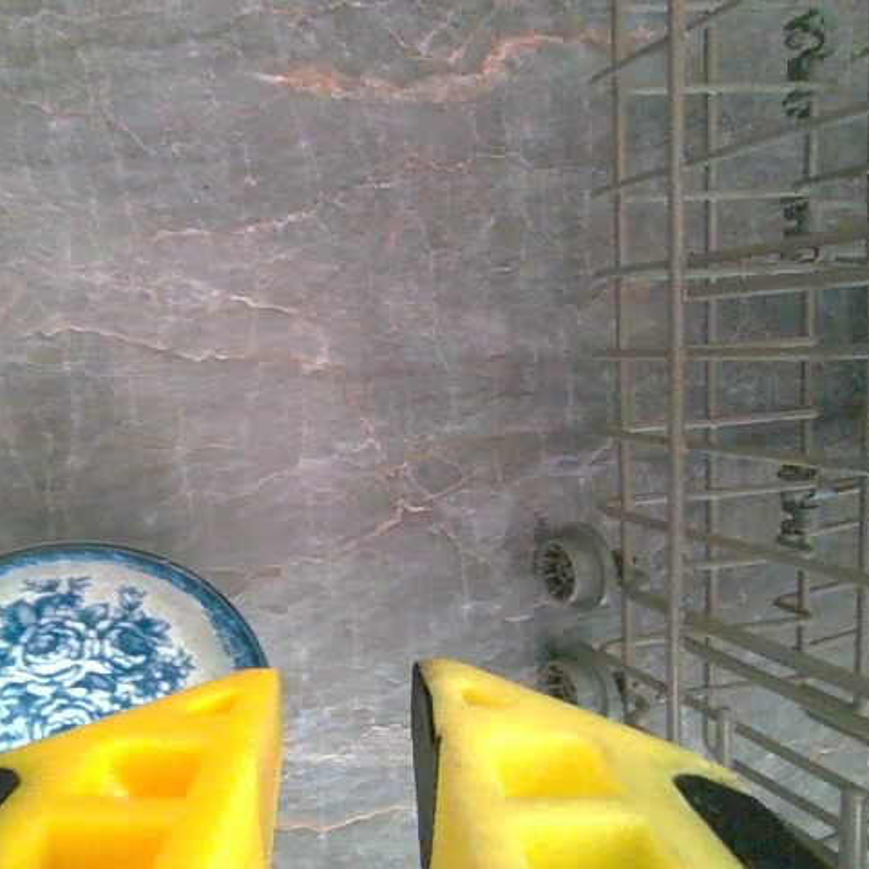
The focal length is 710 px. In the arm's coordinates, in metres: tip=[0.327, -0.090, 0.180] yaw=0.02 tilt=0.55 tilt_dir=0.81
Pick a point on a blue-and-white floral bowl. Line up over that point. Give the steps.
Blue-and-white floral bowl: at (42, 641)
Going straight down, the gripper lands at: (158, 508)
Error right in the image ~ -0.040 m
Error up in the image ~ -0.039 m
Image right, in the arm's axes = (cos(yaw), sin(yaw)) = (cos(0.02), sin(0.02)) = (1.000, 0.020)
Image up, in the arm's axes = (-sin(yaw), cos(yaw)) = (-0.020, 1.000)
Move = error right * image right + error up * image up = -0.040 * (1.000, 0.020) + (-0.039) * (-0.020, 1.000) = (-0.039, -0.040) m
New position = tip + move = (0.327, -0.090) + (-0.039, -0.040) = (0.288, -0.130) m
Length of the move = sqrt((-0.039)**2 + (-0.040)**2) = 0.056 m
Lined up already (within 0.02 m)? 0.056 >= 0.02, so no
